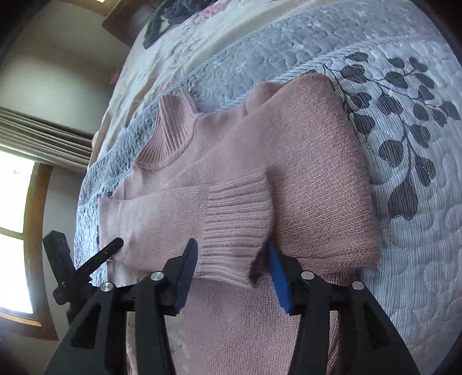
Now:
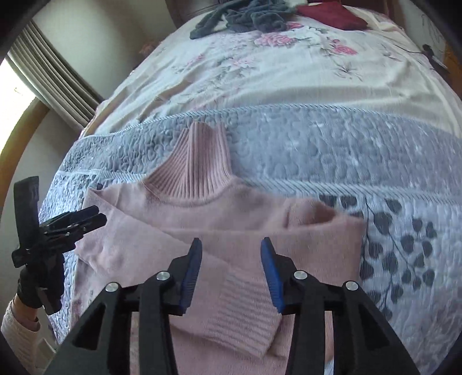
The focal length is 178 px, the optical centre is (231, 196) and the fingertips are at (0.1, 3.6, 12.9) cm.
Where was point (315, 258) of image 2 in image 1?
[285, 124]
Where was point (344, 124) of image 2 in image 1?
[281, 29]
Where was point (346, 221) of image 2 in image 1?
[300, 78]
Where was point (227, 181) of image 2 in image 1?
[193, 120]
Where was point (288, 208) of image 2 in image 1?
[244, 103]
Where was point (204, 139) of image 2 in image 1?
[172, 105]
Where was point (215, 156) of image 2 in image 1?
[183, 112]
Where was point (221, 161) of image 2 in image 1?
[188, 111]
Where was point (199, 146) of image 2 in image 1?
[169, 111]
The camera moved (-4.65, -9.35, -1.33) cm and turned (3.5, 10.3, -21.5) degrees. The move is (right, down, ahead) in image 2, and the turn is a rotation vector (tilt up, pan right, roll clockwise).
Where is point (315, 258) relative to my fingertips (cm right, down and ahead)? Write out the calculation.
Match in image 1: (285, 124)
Lens distortion: too large to triangulate
Depth by eye ≈ 15.2 cm
Right of the camera ≈ 8.2 cm
Down from the camera ≈ 6.0 cm
Offset = (right, down, depth) - fingertips = (8.2, 6.0, 15.2) - (0.1, 3.6, 12.9) = (8.1, 2.4, 2.3) cm
Would the fingertips close on that exact spot? no
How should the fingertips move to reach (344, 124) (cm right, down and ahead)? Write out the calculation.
Match in image 1: (281, 29)
Lens distortion: too large to triangulate
Depth by eye ≈ 22.1 cm
Right of the camera ≈ 17.9 cm
Down from the camera ≈ -11.4 cm
Offset = (right, down, depth) - fingertips = (17.9, -11.4, 22.1) - (0.1, 3.6, 12.9) = (17.8, -15.0, 9.2) cm
Would the fingertips close on that exact spot? no
